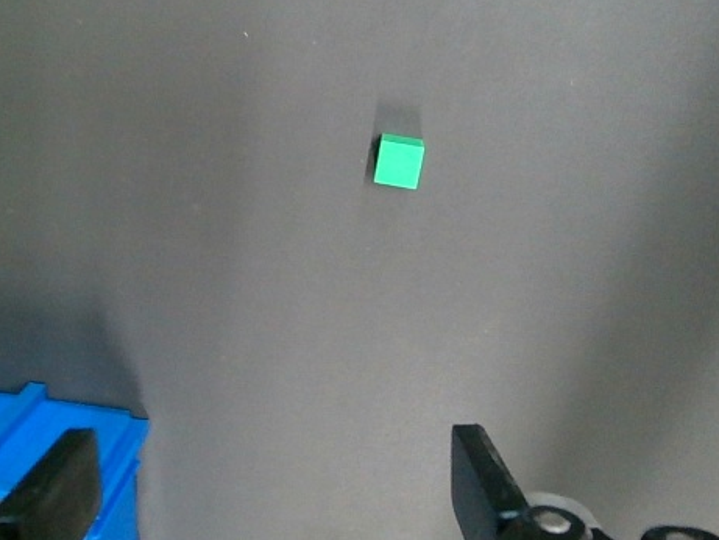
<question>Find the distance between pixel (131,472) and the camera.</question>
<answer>Around 599mm.</answer>
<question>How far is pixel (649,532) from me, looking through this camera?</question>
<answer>Around 107mm.</answer>
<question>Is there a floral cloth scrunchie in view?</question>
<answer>Nope.</answer>
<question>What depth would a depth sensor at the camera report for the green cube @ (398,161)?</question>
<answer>Around 482mm.</answer>
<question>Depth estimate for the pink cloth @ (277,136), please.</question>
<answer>Pink cloth not visible.</answer>
